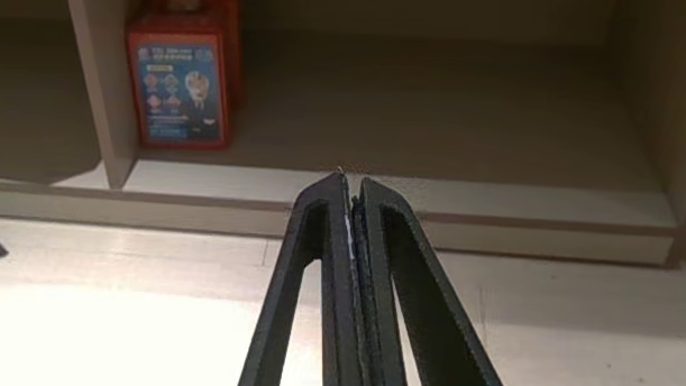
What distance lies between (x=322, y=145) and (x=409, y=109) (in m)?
0.17

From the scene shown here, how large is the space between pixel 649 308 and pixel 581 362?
0.15 metres

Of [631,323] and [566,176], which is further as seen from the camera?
[566,176]

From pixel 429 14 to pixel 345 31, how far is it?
15.6 cm

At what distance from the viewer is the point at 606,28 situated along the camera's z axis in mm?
1350

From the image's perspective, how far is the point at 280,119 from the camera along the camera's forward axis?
1169mm

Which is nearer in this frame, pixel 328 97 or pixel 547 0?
pixel 328 97

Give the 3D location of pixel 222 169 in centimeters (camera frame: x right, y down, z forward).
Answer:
(-17.8, -3.4, 107.2)

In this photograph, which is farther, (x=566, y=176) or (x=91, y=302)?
(x=566, y=176)

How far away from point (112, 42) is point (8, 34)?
509 mm

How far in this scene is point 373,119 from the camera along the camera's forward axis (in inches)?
46.34

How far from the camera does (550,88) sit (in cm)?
126.4

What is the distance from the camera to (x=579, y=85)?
1.27m

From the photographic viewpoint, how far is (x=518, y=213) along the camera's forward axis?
1.02 m

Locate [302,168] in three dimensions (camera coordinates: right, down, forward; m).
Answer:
(-0.060, -0.036, 1.075)

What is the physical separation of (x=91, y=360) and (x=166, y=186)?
27.7 cm

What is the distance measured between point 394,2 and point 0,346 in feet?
2.89

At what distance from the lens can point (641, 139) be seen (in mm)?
1160

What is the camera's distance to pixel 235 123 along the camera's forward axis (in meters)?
1.16

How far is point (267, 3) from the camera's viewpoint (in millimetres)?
1362

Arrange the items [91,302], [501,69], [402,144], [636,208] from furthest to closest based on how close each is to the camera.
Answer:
[501,69] → [402,144] → [636,208] → [91,302]

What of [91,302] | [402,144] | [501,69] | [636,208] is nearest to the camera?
[91,302]

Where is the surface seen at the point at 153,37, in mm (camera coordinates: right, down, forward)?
(-260, -213, 996)
